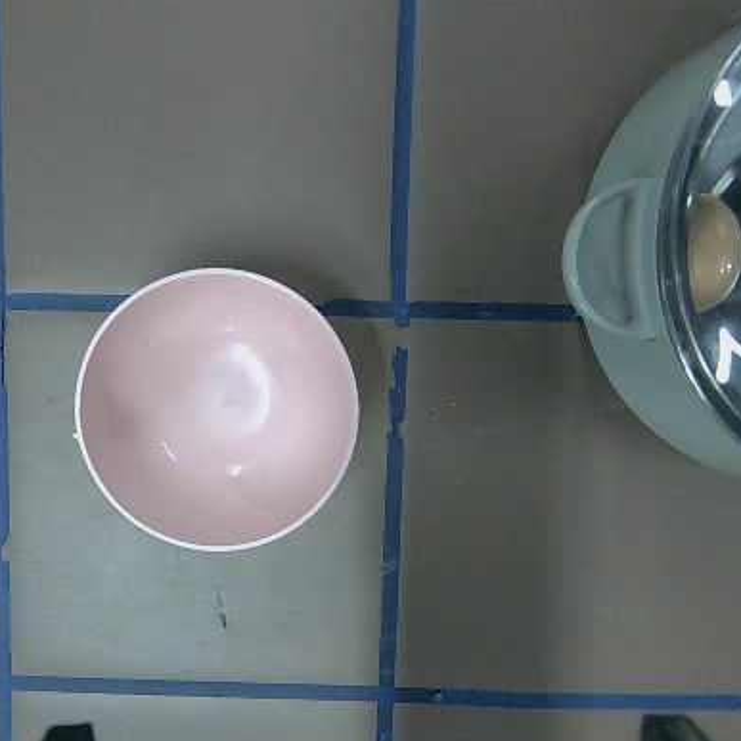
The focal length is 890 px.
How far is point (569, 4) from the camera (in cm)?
49.6
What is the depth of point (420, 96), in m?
0.50
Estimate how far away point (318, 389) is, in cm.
49.7
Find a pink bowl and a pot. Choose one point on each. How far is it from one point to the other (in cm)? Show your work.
Pink bowl: at (217, 403), depth ≈ 51.8 cm
Pot: at (732, 246), depth ≈ 44.0 cm
Difference in the image plane ≈ 27.4 cm
Depth difference = 51.8 - 44.0 = 7.8 cm
Straight-line distance = √(difference in the image plane² + depth difference²) = √(27.4² + 7.8²) = 28.5 cm
